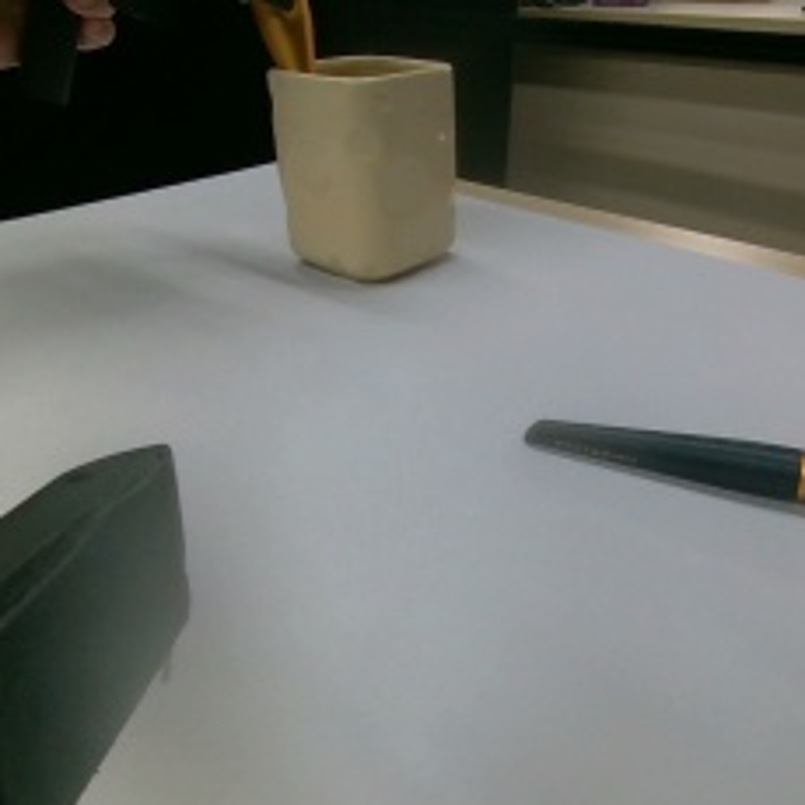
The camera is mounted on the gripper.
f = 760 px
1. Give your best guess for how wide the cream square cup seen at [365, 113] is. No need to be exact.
9 cm
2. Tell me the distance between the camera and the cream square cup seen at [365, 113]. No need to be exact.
38 cm
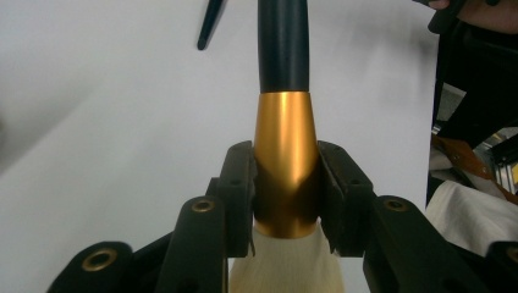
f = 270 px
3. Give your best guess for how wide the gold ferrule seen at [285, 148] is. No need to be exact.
2 cm
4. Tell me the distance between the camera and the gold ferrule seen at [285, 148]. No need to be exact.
7 cm
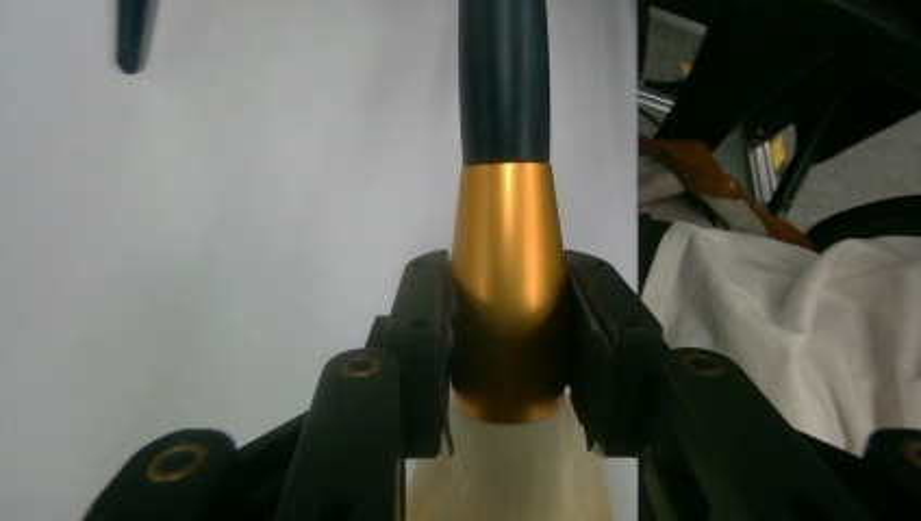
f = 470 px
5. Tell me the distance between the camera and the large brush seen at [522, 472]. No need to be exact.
7 cm
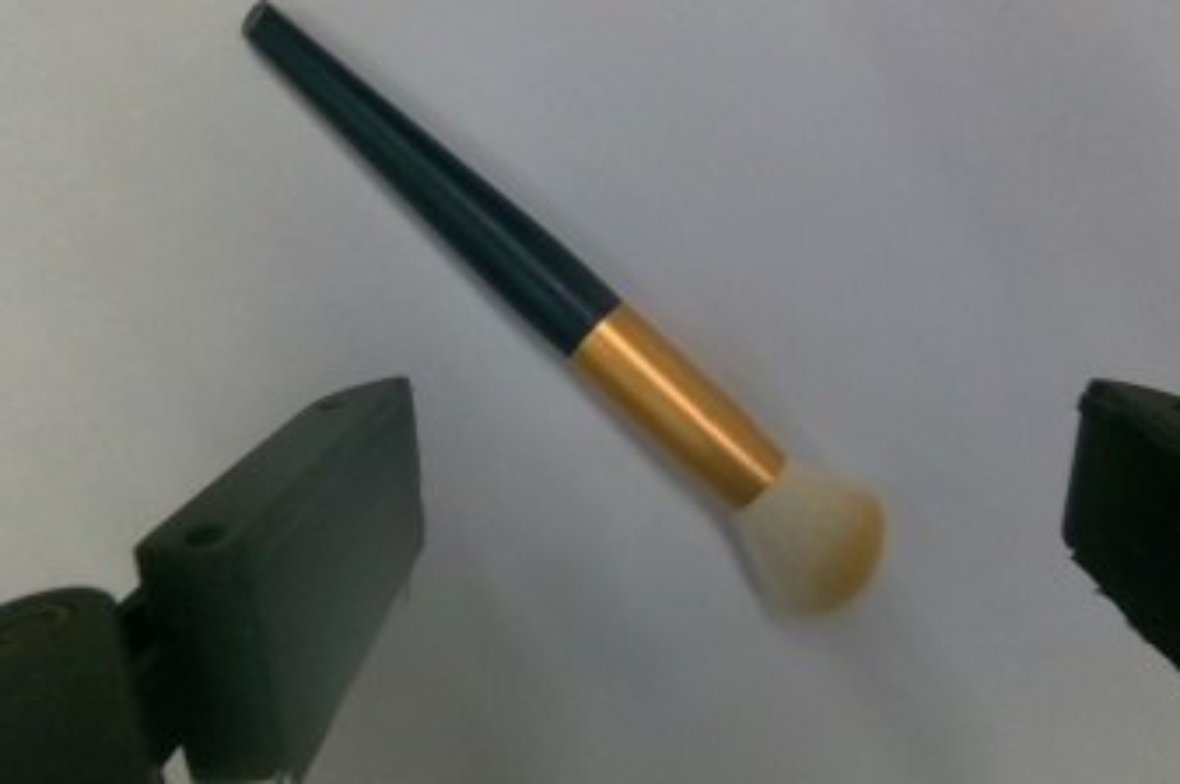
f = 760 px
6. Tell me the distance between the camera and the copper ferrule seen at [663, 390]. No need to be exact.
15 cm
